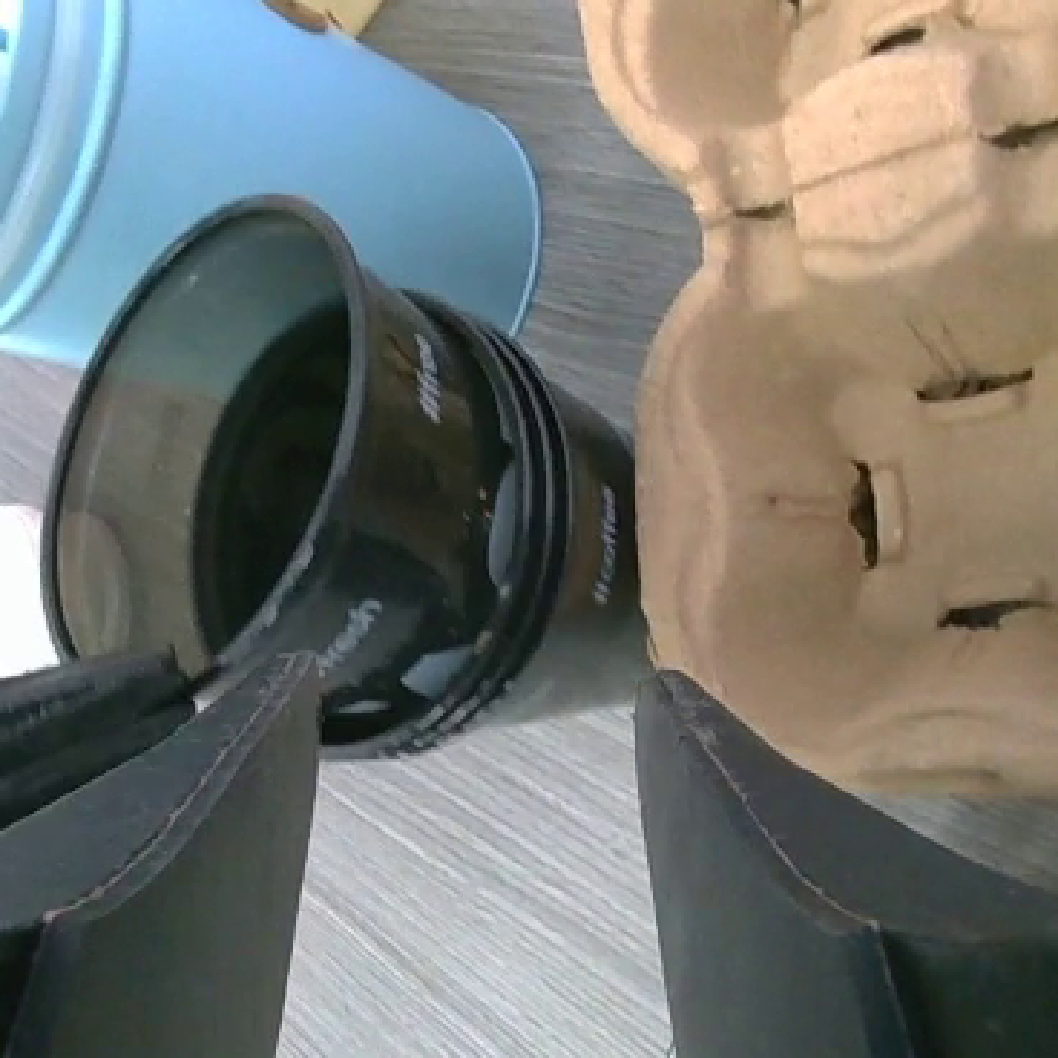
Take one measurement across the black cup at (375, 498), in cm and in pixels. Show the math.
True size ≈ 11.3 cm
Opposite edges: (82, 391), (635, 594)
Apparent size = √((635 - 82)² + (594 - 391)²) = 589 px
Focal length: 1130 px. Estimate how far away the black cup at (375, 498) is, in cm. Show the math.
Distance from the camera = focal length · true size / apparent size = 1130 · 11.3 / 589 = 21.7 cm
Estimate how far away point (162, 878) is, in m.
0.08
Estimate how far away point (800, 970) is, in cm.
7.2
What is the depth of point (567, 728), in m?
0.30
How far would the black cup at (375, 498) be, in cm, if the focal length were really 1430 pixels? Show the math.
Distance from the camera = focal length · true size / apparent size = 1430 · 11.3 / 589 = 27.4 cm
